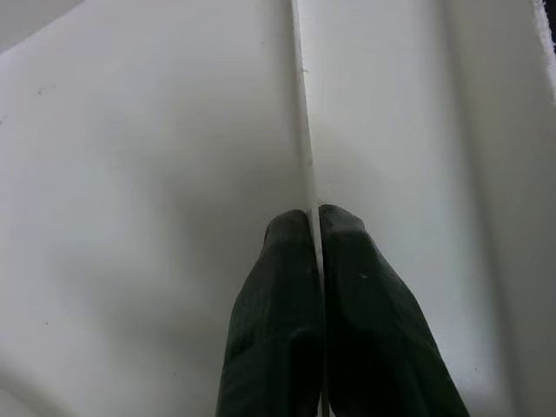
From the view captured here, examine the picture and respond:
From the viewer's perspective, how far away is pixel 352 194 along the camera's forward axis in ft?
0.352

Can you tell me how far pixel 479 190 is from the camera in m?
0.096

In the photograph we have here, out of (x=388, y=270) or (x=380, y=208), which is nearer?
(x=388, y=270)

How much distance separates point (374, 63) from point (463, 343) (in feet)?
0.289

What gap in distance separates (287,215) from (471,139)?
0.059 m

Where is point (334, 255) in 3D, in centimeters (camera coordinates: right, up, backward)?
(1.0, -1.0, -7.1)

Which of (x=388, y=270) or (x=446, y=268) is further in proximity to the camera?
(x=446, y=268)

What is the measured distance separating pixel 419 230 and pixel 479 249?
0.017 m

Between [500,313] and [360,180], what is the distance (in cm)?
5.1

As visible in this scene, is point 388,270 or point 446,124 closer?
point 388,270

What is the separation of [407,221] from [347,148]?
0.091 ft

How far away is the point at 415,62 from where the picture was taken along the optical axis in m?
0.115

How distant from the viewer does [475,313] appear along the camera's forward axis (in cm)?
9.2

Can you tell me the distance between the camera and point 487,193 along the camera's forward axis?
96mm

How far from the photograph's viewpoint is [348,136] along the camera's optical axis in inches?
4.25

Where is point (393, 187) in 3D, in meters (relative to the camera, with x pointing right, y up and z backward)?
(0.032, 0.006, -0.104)

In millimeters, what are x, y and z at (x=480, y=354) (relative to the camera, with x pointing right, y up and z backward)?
(50, -38, -90)

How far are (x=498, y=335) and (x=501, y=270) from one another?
17 mm

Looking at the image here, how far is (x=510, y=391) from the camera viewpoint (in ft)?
0.314

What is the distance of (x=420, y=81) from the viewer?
4.41 inches

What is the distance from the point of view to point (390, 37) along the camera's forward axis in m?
0.121
